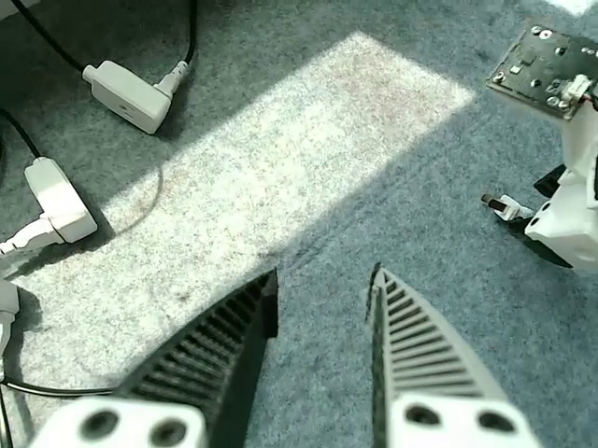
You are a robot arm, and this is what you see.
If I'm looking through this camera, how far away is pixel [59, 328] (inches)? I'd say 10.3 in.
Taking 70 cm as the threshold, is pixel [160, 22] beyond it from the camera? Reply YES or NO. NO.
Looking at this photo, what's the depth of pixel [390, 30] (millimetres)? Somewhere near 360 mm.
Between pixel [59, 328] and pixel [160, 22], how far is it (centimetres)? 24.5 cm or so.
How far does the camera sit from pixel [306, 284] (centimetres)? I'd estimate 28.0 cm.
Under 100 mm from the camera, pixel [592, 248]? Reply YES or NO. NO.
